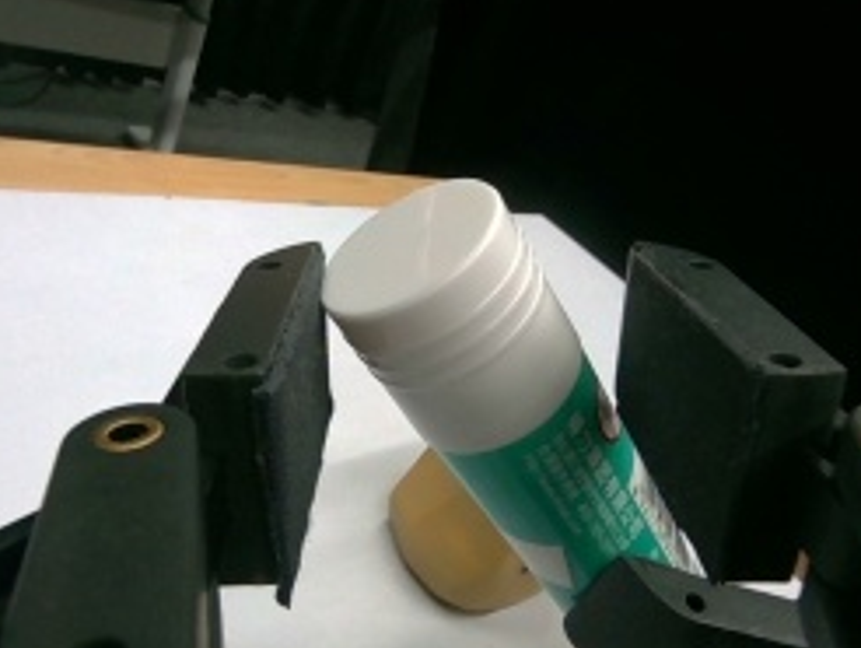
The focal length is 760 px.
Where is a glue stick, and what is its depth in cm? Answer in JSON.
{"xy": [442, 302], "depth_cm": 9.5}
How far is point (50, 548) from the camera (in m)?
0.06
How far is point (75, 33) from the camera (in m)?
1.65
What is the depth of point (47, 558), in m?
0.06
